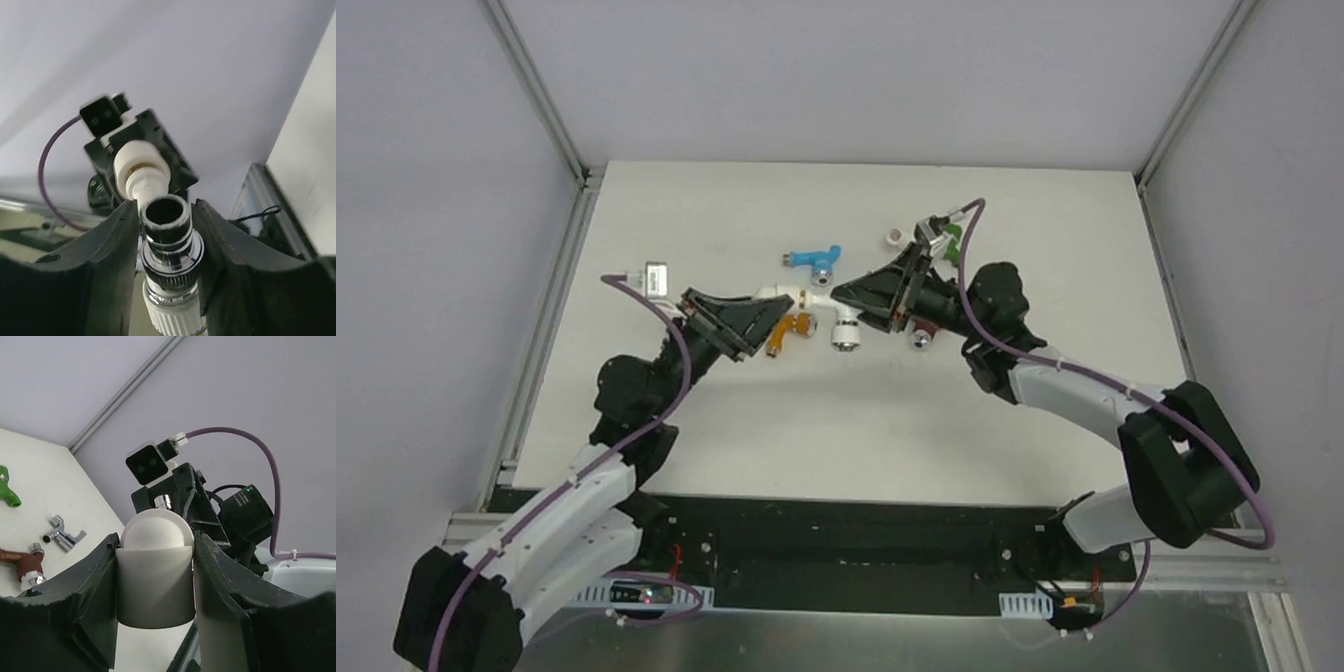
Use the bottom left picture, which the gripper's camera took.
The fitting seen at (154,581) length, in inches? A ruler laid along the fitting seen at (154,581) would read about 2.1 in.
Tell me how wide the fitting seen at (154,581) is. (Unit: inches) The real width of the fitting seen at (154,581) is roughly 1.3 in.
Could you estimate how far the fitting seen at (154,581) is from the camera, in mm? Relative to the camera, the fitting seen at (154,581) sits at a depth of 114 mm.
